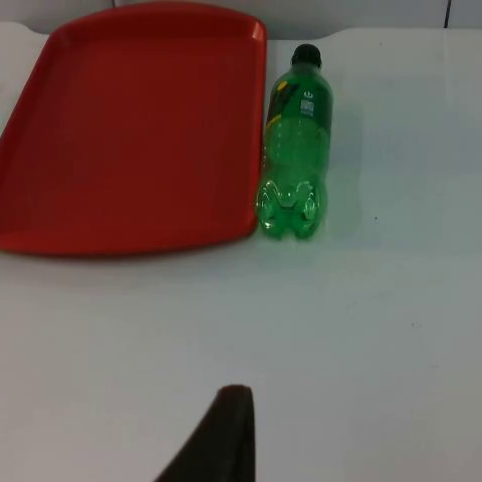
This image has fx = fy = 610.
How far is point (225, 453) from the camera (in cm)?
8.9
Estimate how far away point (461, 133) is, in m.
0.593
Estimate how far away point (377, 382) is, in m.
0.427
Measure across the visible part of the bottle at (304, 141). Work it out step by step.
Actual size ≈ 5.7 cm
Opposite edges: (264, 139), (328, 143)
Size in the image = √((328 - 264)² + (143 - 139)²) = 64 px
